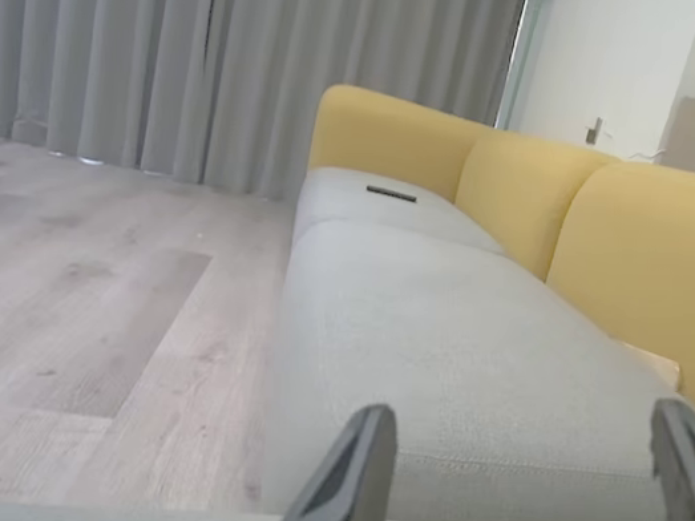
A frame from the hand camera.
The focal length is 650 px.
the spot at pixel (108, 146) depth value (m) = 3.70
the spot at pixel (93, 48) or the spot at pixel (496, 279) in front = spot at pixel (496, 279)
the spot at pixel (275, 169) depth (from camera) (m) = 3.76
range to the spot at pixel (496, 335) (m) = 0.87
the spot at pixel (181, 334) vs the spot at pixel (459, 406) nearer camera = spot at pixel (459, 406)
